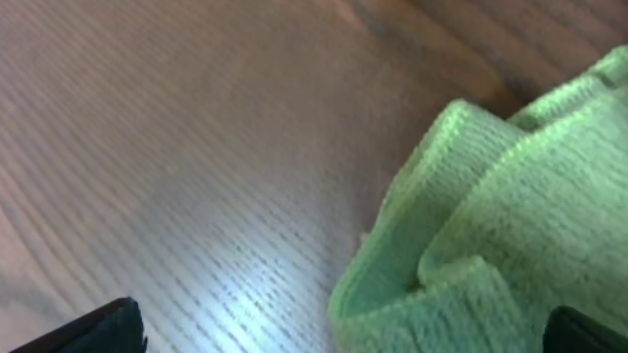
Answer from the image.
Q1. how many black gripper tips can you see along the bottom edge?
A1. two of them

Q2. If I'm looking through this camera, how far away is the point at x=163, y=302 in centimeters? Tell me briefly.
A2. The estimated depth of the point at x=163, y=302 from the camera is 18.5 cm.

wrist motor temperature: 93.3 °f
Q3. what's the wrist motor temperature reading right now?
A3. 93.3 °f

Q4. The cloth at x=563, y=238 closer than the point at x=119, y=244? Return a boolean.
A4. True

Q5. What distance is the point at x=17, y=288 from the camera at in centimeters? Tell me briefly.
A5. The point at x=17, y=288 lies at roughly 20.9 cm from the camera.

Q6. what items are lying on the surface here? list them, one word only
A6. cloth

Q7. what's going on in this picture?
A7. a crumpled light green cloth is lying on a brown wood-grain surface, with two dark gripper tips showing at the bottom.

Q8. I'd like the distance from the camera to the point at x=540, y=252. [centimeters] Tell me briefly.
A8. Seen from the camera, the point at x=540, y=252 lies at a depth of 10.8 cm.

